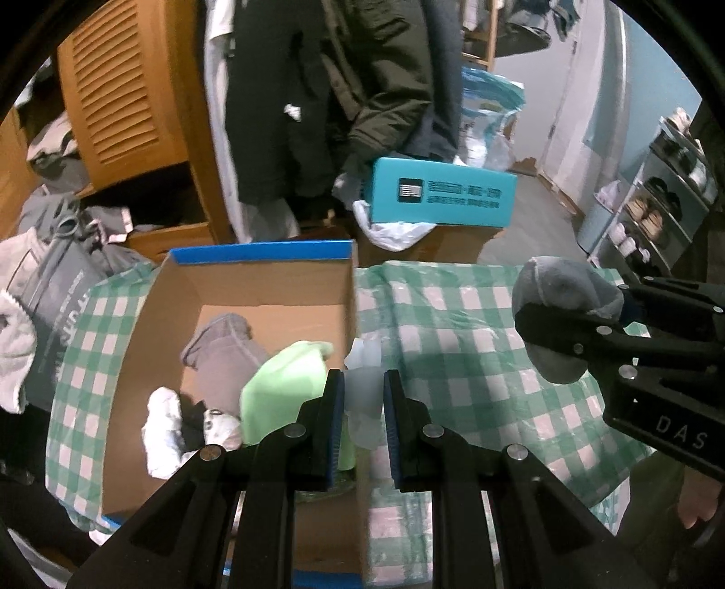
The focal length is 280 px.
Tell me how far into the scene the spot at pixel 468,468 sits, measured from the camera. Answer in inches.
About 2.4 inches from the camera.
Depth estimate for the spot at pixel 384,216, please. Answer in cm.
It's roughly 54.5 centimetres from the lens.
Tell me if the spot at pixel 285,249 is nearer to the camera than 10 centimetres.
No.
